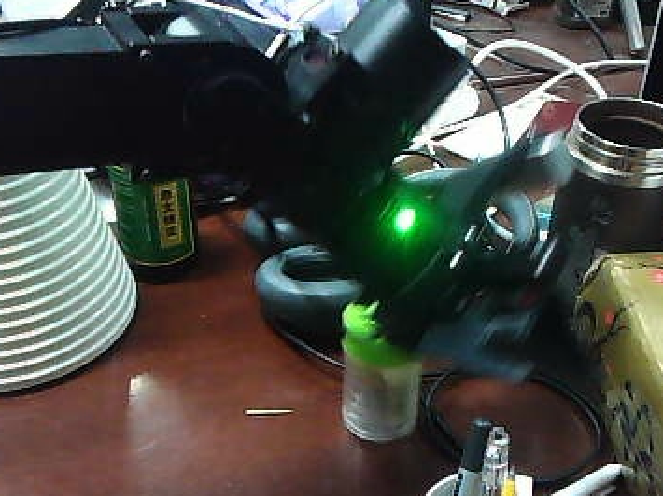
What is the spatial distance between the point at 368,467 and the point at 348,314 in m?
0.101

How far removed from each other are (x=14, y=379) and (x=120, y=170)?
0.526 feet

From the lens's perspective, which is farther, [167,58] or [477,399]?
[477,399]

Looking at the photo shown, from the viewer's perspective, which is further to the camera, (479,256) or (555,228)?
(555,228)

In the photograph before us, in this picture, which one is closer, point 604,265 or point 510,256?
point 510,256

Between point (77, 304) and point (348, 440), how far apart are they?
0.204 meters

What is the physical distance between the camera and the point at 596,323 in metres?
0.556

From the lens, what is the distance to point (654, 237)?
57.8cm

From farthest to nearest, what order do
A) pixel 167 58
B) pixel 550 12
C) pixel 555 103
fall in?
pixel 550 12 → pixel 555 103 → pixel 167 58

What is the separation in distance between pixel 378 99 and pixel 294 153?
0.152ft

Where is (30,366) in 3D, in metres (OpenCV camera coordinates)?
(-0.198, 0.078, 0.565)

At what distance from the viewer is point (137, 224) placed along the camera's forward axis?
25.03 inches

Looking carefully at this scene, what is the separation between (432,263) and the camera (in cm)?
40.7

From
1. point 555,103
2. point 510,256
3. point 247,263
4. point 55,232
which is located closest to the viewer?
point 510,256

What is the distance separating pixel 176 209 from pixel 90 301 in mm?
96

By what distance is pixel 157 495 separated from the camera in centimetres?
51.0

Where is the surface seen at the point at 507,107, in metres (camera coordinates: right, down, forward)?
(0.188, -0.151, 0.905)

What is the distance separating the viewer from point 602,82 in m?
0.971

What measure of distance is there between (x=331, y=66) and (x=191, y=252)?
331mm

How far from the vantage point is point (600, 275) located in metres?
0.560

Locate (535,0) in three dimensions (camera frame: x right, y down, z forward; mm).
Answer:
(280, -340, 1162)

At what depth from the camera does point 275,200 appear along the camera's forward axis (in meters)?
0.389

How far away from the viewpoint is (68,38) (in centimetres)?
32.9
